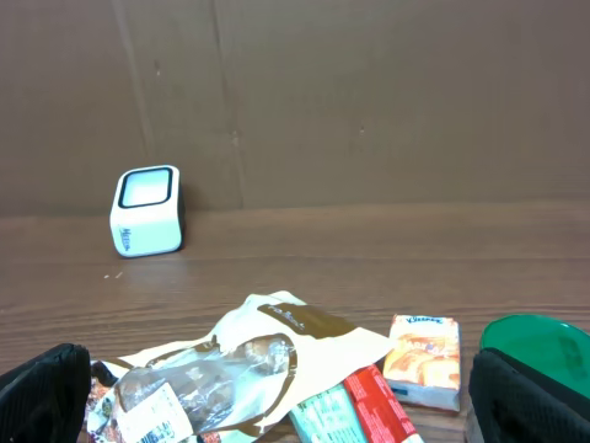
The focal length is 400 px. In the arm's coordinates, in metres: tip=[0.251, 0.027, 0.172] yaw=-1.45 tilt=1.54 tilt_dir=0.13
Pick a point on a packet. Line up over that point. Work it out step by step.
Packet: pixel (423, 358)
Spot straight below the gripper: below the image
Error right in the image ≈ 0.089 m
Error up in the image ≈ 0.151 m
Image right, in the arm's axes = (cos(yaw), sin(yaw)) = (cos(-1.45), sin(-1.45)) = (0.121, -0.993)
Image up, in the arm's axes = (-sin(yaw), cos(yaw)) = (0.993, 0.121)
Move = error right × image right + error up × image up = 0.089 × (0.121, -0.993) + 0.151 × (0.993, 0.121) = (0.161, -0.070) m
New position = tip + move = (0.251, 0.027) + (0.161, -0.070) = (0.412, -0.043) m
Length of the move = √(0.161² + (-0.070)²) = 0.176 m
Already lined up (within 0.02 m)? 0.176 ≥ 0.02, so no
